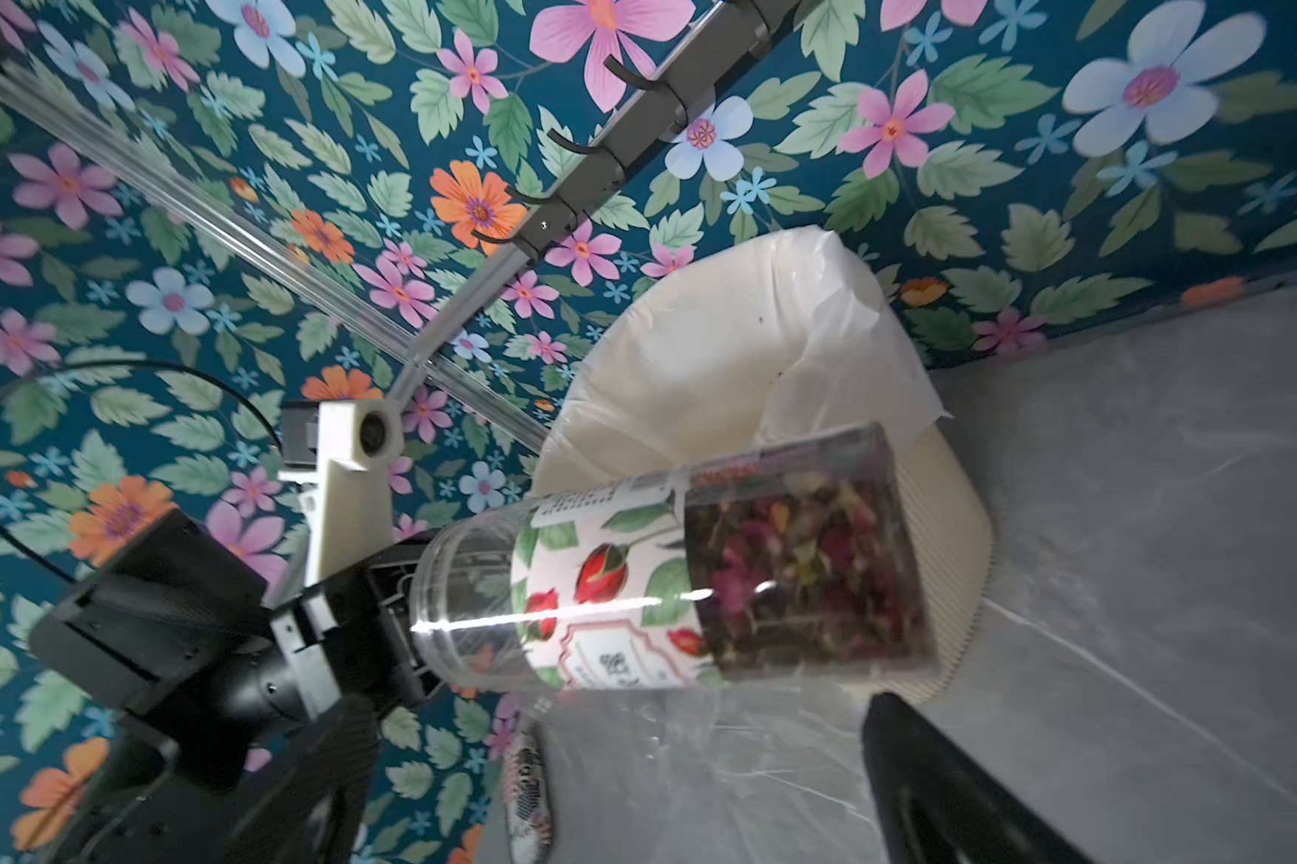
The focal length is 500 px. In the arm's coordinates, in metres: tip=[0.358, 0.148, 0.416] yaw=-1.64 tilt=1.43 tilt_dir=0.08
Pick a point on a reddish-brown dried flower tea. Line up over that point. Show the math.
Reddish-brown dried flower tea: pixel (810, 574)
Spot straight below the gripper: below the picture
Error right in the picture ≈ 0.033 m
Error up in the picture ≈ 0.032 m
Picture right, in the arm's axes = (cos(yaw), sin(yaw)) = (cos(-1.64), sin(-1.64)) = (-0.069, -0.998)
Picture up, in the arm's axes = (-sin(yaw), cos(yaw)) = (0.998, -0.069)
Move = error right × picture right + error up × picture up = 0.033 × (-0.069, -0.998) + 0.032 × (0.998, -0.069) = (0.030, -0.035) m
New position = tip + move = (0.358, 0.148) + (0.030, -0.035) = (0.388, 0.113) m
Distance to move = √(0.030² + (-0.035)²) = 0.046 m
Lined up already (within 0.02 m)? 0.046 ≥ 0.02, so no
